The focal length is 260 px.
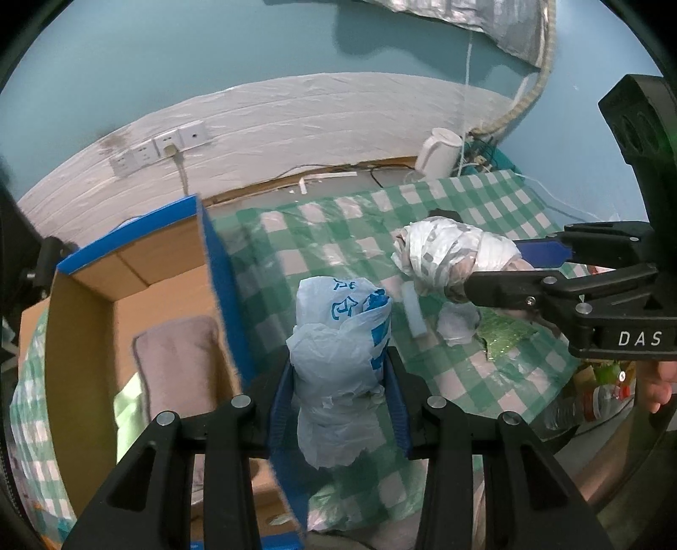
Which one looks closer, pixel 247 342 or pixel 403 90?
pixel 247 342

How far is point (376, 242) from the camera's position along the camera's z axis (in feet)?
1.150

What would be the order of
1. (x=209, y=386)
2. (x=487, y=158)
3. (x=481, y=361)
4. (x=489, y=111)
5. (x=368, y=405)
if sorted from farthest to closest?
1. (x=487, y=158)
2. (x=489, y=111)
3. (x=481, y=361)
4. (x=209, y=386)
5. (x=368, y=405)

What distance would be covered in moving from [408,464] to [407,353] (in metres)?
0.126

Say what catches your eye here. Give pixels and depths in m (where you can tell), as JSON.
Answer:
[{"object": "box", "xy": [211, 250]}, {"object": "blue-printed plastic bag", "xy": [338, 338], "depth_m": 0.098}]

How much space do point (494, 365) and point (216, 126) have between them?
87.2 centimetres

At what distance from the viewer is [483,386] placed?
0.262m

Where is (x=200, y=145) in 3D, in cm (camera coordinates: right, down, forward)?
(-42.1, -43.2, 64.1)

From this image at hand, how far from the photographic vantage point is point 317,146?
81.8 cm

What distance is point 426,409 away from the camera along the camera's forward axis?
7.3 centimetres

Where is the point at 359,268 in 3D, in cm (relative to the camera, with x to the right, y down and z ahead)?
(2.8, -2.1, 32.4)

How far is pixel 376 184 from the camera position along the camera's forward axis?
0.953 meters

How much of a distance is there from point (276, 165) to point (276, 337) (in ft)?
2.478

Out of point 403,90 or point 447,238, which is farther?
point 403,90

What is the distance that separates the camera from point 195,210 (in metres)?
0.231

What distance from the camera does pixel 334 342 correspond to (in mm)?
97

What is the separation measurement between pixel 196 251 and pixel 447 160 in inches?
34.13

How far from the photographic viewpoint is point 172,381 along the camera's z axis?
203 millimetres
